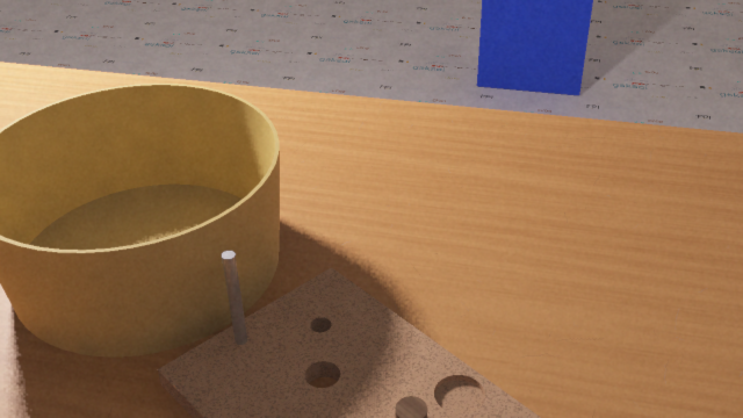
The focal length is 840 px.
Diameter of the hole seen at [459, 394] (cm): 2.8 centimetres
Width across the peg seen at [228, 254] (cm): 0.7 centimetres
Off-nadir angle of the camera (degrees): 54 deg
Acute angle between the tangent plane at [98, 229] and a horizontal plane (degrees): 0 deg
